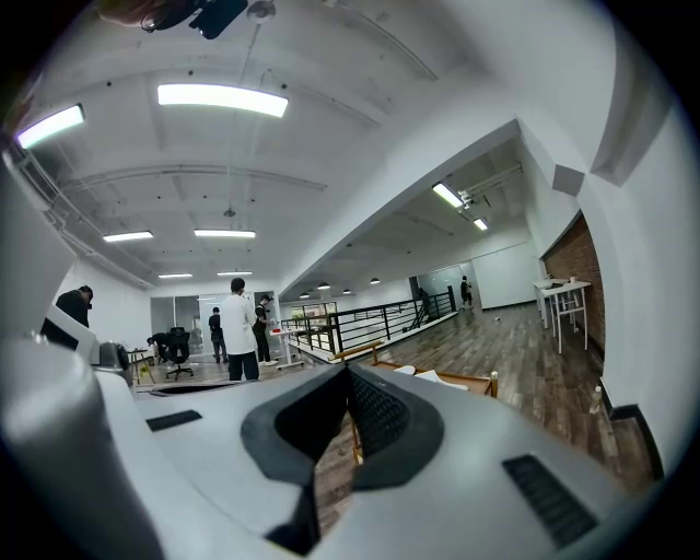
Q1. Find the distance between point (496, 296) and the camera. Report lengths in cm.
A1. about 443.3 cm

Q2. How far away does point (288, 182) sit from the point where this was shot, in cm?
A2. about 251.2 cm

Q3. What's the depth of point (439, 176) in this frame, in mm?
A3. about 1330 mm

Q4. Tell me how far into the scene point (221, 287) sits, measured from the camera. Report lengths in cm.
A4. about 541.7 cm

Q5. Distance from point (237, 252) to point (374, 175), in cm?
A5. about 562.1 cm

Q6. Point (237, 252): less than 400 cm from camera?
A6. no

